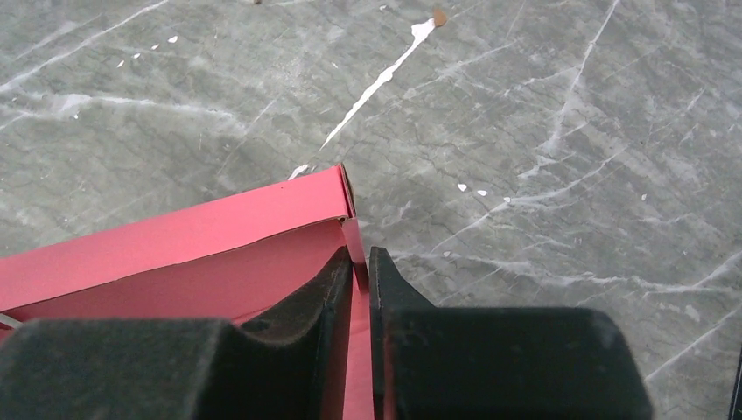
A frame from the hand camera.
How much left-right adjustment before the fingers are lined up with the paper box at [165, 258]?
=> 5.5 centimetres left
